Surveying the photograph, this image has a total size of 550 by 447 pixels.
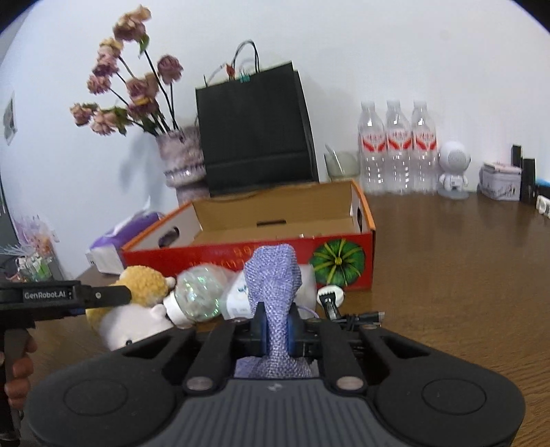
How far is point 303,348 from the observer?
0.090m

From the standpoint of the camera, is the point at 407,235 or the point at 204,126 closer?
the point at 407,235

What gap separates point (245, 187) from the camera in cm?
57.9

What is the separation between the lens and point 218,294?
0.242m

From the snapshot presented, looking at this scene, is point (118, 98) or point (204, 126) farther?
point (118, 98)

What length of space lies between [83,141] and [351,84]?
3.450ft

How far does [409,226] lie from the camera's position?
1.282ft

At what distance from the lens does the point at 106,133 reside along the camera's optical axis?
482mm

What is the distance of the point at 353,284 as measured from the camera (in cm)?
26.6

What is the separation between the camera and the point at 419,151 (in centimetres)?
48.2

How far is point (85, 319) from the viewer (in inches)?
11.75

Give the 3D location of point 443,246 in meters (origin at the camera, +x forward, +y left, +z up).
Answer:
(0.314, -0.243, 0.002)

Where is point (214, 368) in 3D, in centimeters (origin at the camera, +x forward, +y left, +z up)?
(6.2, 1.7, -3.2)

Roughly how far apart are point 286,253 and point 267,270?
0.048 feet

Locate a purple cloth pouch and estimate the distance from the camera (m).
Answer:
[275,275], 0.128 m

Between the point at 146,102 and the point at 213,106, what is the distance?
15.8 cm

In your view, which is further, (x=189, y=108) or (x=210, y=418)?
(x=189, y=108)

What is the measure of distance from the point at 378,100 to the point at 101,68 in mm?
648
